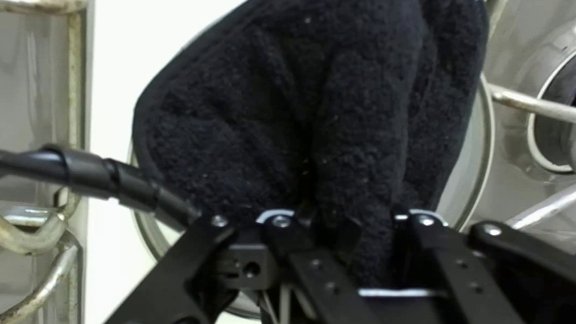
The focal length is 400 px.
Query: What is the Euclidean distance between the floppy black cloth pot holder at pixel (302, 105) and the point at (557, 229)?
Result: 239 mm
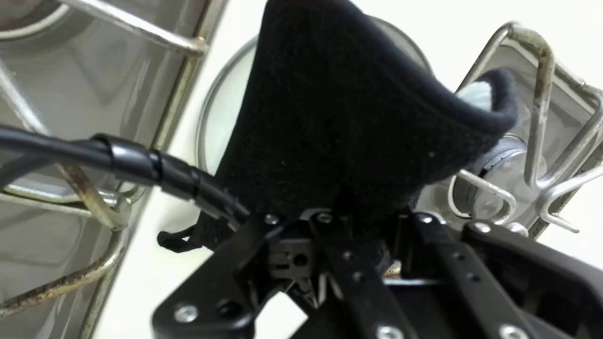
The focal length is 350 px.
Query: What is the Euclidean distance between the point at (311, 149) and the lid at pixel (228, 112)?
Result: 74 mm
